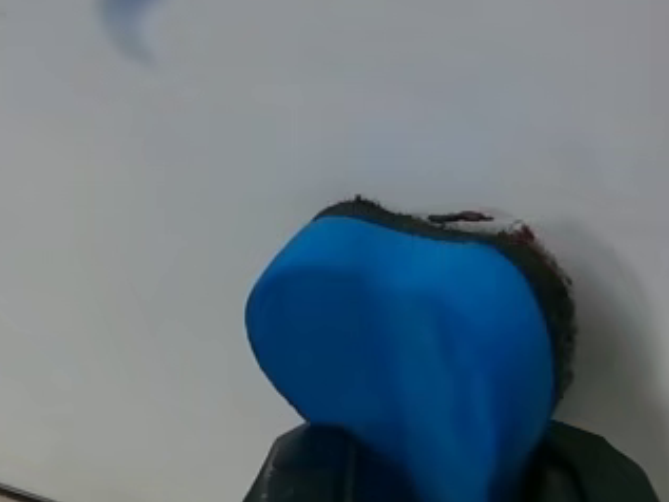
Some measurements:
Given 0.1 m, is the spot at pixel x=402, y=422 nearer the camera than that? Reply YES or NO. YES
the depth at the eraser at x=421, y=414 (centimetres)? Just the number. 8.0
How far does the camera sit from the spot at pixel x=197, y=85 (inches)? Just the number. 3.8
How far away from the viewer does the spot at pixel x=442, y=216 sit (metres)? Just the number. 0.095
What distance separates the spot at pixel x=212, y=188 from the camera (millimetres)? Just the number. 104
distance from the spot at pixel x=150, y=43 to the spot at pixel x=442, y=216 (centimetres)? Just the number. 3.8
